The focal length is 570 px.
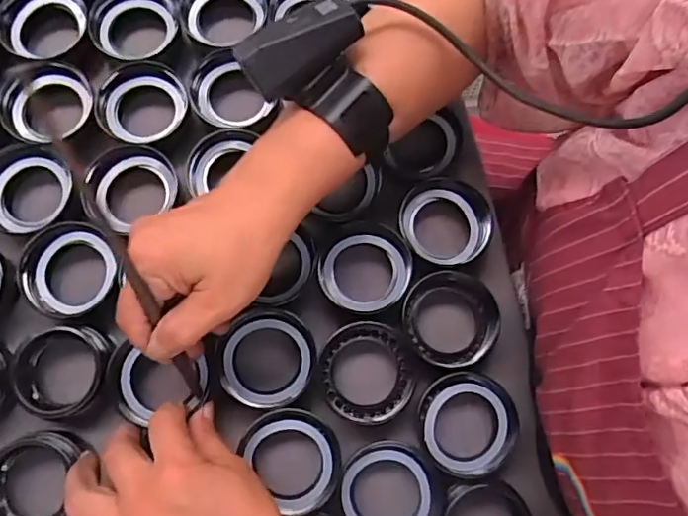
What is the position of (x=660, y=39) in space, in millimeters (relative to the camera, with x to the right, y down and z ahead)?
(138, -95, 246)

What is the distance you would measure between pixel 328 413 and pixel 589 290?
189mm

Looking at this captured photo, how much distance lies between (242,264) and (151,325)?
63mm

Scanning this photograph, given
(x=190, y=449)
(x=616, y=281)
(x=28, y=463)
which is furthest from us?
(x=28, y=463)

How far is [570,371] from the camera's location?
31.3 cm

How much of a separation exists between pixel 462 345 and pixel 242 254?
192mm

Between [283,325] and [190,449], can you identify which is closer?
[190,449]

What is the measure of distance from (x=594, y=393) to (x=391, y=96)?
20.2 cm

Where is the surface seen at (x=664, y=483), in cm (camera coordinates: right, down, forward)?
(14.7, 10.4, 26.0)

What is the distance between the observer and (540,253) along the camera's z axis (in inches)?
14.02

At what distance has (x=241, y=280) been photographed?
315 millimetres

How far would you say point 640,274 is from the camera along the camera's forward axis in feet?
0.906

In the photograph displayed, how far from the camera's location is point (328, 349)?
404 mm

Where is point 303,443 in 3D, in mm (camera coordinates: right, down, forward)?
(-28, 132, 403)

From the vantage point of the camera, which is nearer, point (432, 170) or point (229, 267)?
point (229, 267)

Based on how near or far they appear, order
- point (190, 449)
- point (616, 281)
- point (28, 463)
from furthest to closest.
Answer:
1. point (28, 463)
2. point (190, 449)
3. point (616, 281)

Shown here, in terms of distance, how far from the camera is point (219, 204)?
32.6cm

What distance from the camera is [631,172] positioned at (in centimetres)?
28.9

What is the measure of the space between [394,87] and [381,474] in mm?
258

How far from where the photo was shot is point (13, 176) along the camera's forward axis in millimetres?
425

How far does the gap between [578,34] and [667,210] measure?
0.104 meters

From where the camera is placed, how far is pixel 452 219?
0.447m
